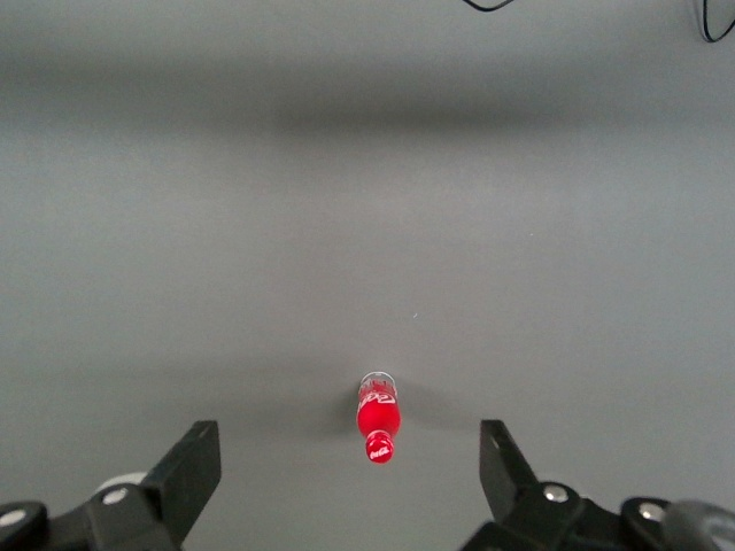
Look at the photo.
the depth at the point at (345, 69) in metres?
=> Around 0.600 meters.
does the camera sit more than 1.5 meters from the point at (454, 455)
(Y/N)
=> N
the depth at the point at (389, 526) in metres?
=> Estimated at 0.671 meters.
